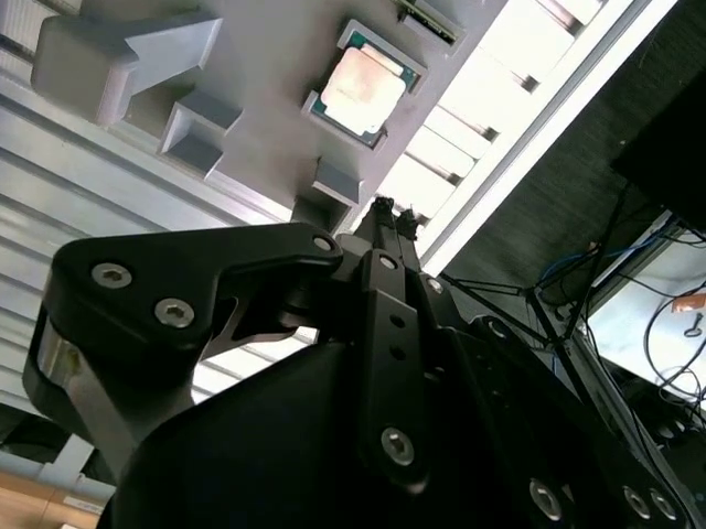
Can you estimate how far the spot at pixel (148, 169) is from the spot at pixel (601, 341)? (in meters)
It's about 1.410 m.
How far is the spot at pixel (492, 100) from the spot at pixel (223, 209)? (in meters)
0.213 m or so.
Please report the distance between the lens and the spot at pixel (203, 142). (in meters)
It's 0.305 m away.
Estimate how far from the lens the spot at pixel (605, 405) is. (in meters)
About 1.032 m.
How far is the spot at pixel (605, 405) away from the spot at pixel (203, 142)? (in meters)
Best guess: 1.100 m.
